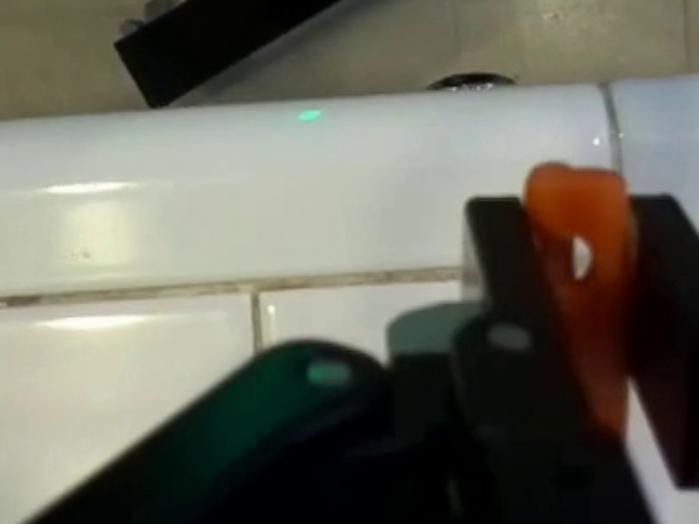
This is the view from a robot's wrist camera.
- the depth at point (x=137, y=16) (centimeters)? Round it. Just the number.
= 130
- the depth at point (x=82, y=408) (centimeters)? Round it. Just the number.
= 30
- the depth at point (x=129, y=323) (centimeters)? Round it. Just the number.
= 30
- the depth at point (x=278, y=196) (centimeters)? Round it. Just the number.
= 30
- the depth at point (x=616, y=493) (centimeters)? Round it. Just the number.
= 10
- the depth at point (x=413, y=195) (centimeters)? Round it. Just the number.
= 29
